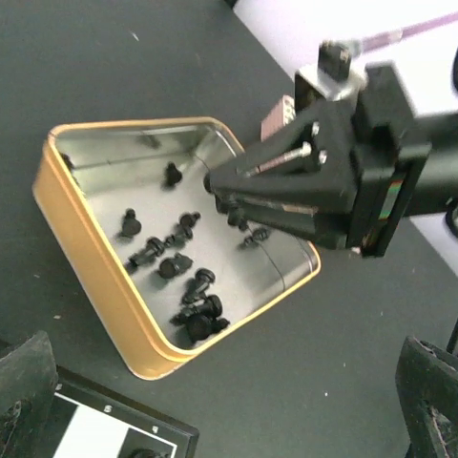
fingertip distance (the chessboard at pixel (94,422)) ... 154 millimeters
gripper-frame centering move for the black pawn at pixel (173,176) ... 54 millimeters to the left / 37 millimeters down
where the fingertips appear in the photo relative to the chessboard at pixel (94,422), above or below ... above
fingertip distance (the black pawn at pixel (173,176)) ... 284 millimeters
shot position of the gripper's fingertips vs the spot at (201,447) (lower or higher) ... higher
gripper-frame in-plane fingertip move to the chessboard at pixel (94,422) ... 74 millimeters to the left / 116 millimeters down
